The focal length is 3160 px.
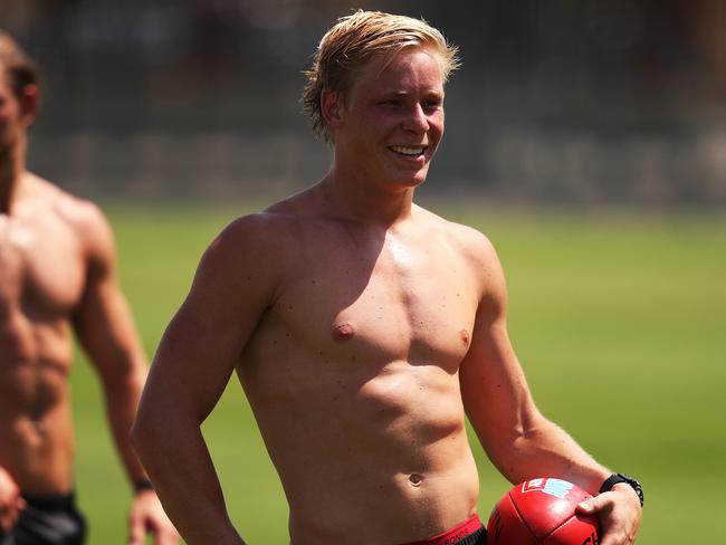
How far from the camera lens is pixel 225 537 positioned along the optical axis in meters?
9.20

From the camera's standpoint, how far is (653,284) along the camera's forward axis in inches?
2226

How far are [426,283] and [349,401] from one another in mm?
694

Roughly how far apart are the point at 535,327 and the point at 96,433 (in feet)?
58.1

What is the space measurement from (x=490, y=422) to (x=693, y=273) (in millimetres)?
48905

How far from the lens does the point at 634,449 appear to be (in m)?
30.5

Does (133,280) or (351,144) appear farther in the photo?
(133,280)

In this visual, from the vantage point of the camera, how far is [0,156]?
516 inches

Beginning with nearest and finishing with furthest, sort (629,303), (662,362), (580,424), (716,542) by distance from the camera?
(716,542) < (580,424) < (662,362) < (629,303)

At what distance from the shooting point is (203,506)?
925cm

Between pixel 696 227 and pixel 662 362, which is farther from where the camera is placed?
pixel 696 227

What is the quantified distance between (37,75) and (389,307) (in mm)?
4000

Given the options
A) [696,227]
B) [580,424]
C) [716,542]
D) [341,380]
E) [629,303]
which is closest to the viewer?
[341,380]

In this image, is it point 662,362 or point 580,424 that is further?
point 662,362

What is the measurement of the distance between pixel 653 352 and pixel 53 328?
30.0m

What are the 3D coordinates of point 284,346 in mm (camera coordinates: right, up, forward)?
(-237, -223, 9484)

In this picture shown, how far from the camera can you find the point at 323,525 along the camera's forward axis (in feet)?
30.8

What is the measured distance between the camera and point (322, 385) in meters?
9.46

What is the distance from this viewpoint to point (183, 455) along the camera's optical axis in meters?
9.26

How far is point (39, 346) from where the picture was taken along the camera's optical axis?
13.1 metres

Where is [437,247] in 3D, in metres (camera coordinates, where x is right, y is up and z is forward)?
(0.24, 0.08, 10.25)

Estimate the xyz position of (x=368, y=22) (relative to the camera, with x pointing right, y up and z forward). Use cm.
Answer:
(2, 77, 978)

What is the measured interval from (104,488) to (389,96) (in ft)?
55.4
